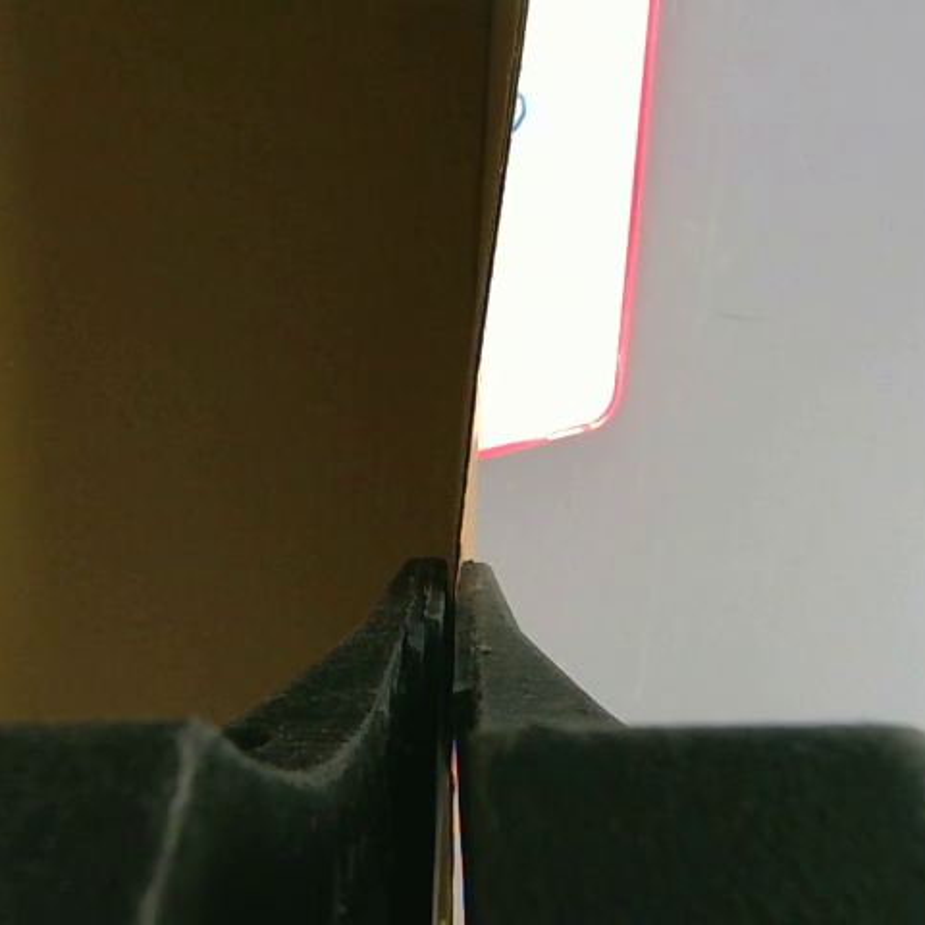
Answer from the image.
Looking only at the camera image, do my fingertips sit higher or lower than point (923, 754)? Higher.
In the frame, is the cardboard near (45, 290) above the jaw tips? Yes.
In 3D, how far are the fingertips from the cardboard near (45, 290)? 11.3 centimetres.
